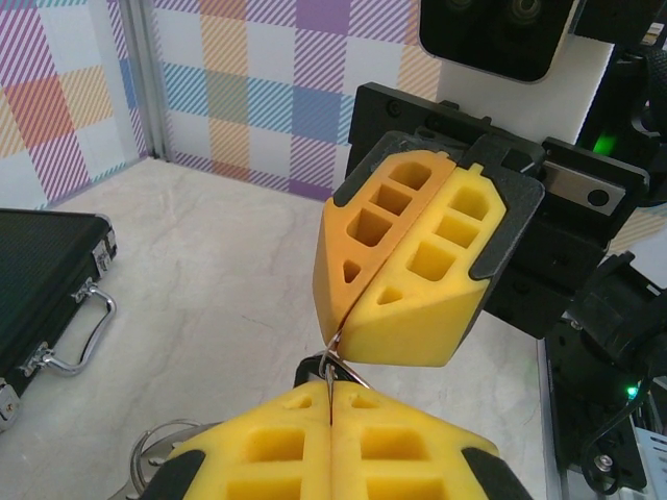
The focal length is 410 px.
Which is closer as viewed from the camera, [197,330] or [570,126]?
[570,126]

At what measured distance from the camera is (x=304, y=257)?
0.57 meters

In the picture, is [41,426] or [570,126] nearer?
[570,126]

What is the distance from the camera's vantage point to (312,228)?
2.090 ft

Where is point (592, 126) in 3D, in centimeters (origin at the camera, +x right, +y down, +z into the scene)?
(13.5, -6.4, 20.6)

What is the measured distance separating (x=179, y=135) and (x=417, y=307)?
845 mm

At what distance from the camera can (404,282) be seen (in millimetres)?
103

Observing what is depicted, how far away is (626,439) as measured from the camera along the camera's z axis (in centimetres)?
37.9

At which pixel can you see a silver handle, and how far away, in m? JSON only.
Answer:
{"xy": [78, 333], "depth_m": 0.430}

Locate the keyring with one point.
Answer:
(336,359)

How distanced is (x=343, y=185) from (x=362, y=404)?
0.07 m

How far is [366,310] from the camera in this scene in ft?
0.33

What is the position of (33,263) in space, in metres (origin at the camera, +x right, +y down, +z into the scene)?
(-0.305, 0.012, 0.420)

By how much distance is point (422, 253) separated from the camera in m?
0.11

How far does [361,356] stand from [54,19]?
29.01 inches

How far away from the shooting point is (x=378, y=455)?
73 mm

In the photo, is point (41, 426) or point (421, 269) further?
point (41, 426)

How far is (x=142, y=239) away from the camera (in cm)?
57.9

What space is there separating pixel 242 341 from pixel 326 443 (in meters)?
0.40
